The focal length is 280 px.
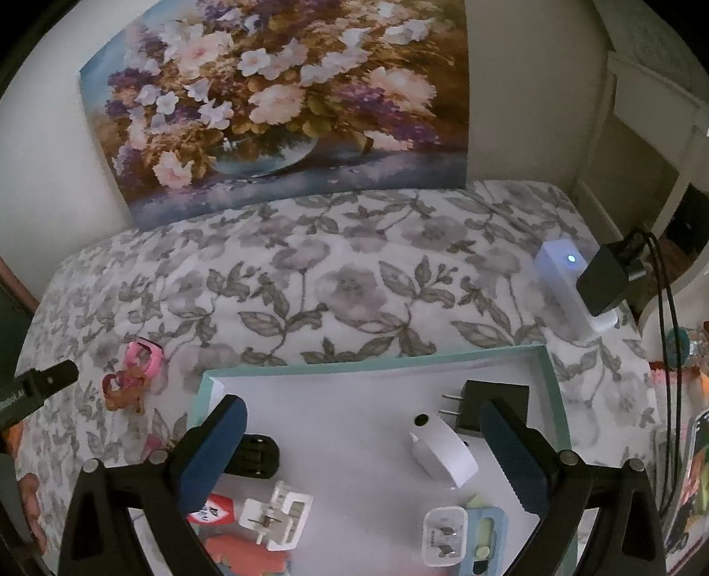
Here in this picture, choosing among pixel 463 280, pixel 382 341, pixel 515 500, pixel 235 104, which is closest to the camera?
pixel 515 500

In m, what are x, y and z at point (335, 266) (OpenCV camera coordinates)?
(-0.021, -0.024, 0.304)

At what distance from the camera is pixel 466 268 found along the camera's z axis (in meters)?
0.281

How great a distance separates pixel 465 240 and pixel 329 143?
21.4cm

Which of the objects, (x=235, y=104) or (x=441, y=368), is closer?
(x=441, y=368)

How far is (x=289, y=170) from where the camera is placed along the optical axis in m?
0.369

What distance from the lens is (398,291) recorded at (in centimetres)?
27.4

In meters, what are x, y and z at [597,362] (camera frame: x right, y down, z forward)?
(0.244, 0.067, 0.196)

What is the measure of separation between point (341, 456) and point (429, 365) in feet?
0.325

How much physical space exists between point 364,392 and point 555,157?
49.0 cm

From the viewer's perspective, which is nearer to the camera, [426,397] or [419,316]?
[426,397]

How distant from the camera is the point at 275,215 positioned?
37.7cm

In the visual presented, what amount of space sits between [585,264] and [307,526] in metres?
0.366

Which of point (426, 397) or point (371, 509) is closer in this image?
point (371, 509)

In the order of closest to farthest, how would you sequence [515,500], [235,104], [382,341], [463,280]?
[515,500] → [382,341] → [463,280] → [235,104]

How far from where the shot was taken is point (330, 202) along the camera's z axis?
378 millimetres

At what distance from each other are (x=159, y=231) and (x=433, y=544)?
0.580 meters

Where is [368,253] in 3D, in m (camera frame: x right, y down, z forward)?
(0.015, -0.038, 0.309)

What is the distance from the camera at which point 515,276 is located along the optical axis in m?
0.268

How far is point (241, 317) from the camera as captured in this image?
28.0cm

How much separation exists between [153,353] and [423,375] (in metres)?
0.284

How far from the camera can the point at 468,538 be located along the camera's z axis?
4.80 inches

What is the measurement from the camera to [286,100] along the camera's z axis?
0.973 feet
